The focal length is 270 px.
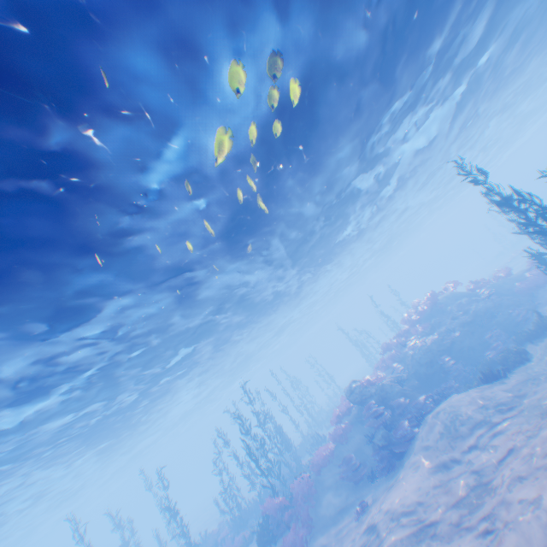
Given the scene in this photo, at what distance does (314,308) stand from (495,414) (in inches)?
1470

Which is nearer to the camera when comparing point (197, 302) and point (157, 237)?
point (157, 237)

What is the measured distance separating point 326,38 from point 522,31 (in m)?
16.3

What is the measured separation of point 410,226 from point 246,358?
3391 cm

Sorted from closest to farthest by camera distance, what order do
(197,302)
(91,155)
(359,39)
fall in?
(91,155), (359,39), (197,302)

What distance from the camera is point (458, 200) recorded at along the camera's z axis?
58.8m

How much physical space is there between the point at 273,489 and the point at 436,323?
1553 cm

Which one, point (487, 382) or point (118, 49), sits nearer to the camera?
point (118, 49)

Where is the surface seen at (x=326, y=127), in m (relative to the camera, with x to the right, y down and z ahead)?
(2.14, -5.84, 10.95)

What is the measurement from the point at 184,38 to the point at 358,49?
20.0ft

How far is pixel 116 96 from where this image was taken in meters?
5.71

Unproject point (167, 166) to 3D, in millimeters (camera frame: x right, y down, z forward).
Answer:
(-3006, -3030, 7727)

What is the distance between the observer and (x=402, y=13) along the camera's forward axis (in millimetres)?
8883

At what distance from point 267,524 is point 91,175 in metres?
18.4

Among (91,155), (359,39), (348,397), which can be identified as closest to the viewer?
(91,155)

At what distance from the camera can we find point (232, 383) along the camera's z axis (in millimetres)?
55312

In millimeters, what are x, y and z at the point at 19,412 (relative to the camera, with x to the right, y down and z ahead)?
(-11875, 6487, 12773)

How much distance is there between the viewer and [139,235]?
29.8 ft

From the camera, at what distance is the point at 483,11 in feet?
38.1

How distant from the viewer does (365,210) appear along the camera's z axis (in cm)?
2259

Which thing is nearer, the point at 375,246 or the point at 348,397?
the point at 348,397

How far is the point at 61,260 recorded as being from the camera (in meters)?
7.92

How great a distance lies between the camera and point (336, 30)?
781cm
